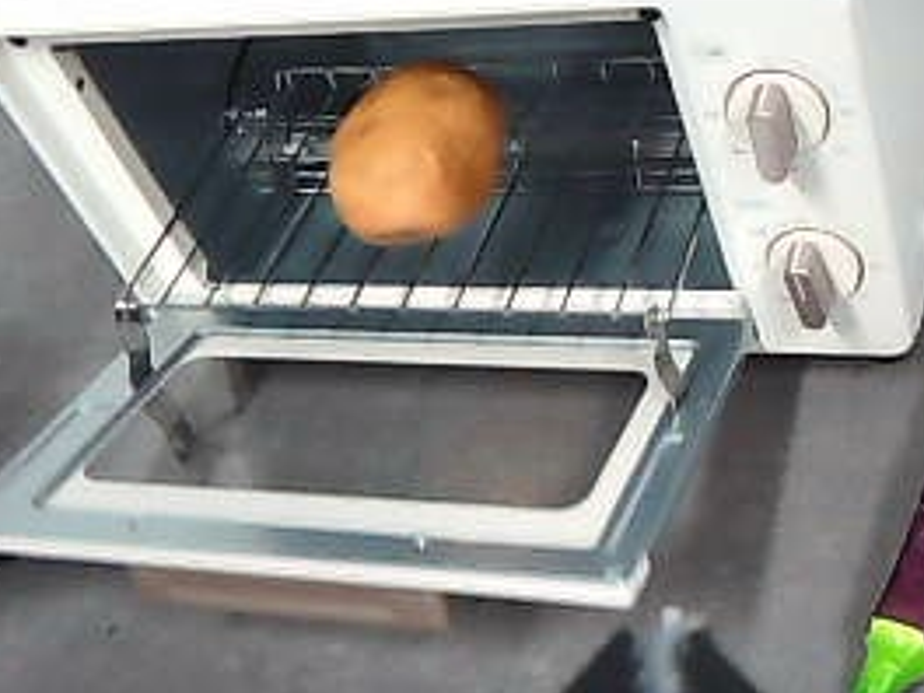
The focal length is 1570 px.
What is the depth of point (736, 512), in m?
0.628
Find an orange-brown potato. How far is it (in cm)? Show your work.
Pixel: (421, 138)
Edge pixels: (418, 64), (418, 239)
Span in the image = 239 - 64 = 175 px
Physical span ≈ 7.3 cm
Depth = focal length * physical span / span in the image = 1570 * 7.3 / 175 = 65.5 cm
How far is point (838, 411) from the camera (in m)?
0.651
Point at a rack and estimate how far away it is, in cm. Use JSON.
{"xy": [593, 225], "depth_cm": 71.3}
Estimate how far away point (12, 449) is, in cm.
74.6
